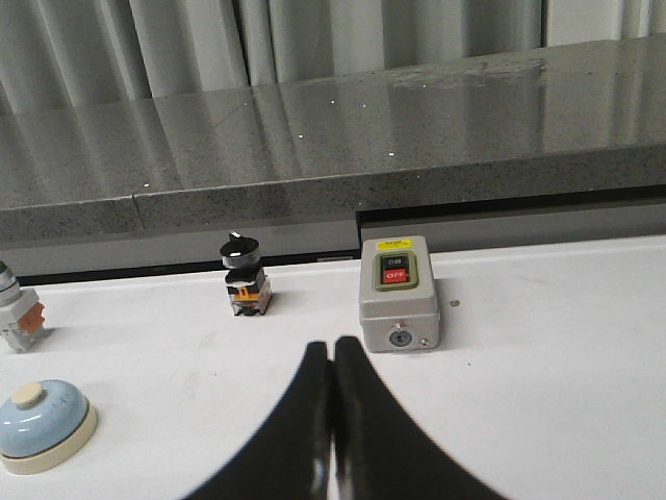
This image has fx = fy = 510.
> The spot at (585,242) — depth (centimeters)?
50.0
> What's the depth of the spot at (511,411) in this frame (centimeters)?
32.8
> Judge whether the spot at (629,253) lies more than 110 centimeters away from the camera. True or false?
false
